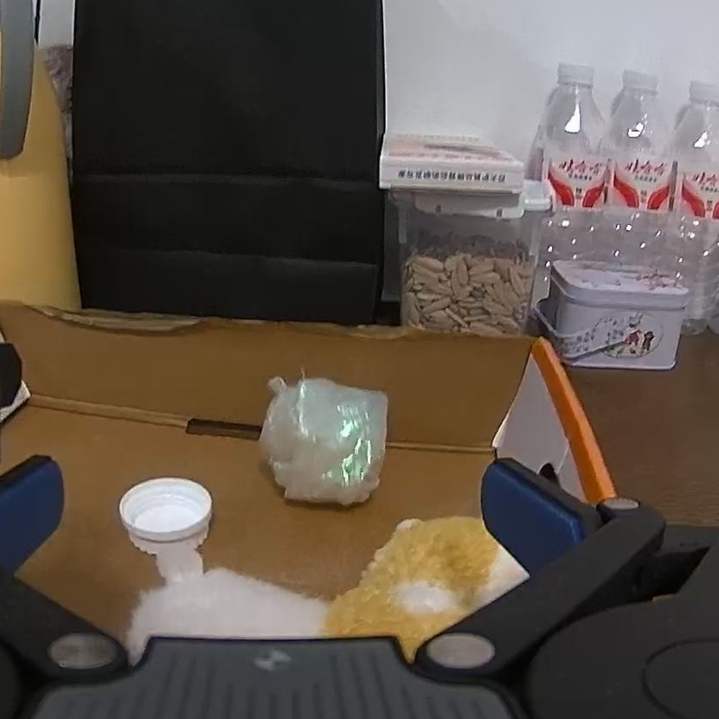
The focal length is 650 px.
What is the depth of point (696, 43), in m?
0.462
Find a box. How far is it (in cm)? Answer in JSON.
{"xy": [602, 316], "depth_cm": 43.4}
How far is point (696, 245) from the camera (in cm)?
47.6
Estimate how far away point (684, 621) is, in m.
0.053
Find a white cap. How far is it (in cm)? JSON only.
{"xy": [165, 516], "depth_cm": 27.2}
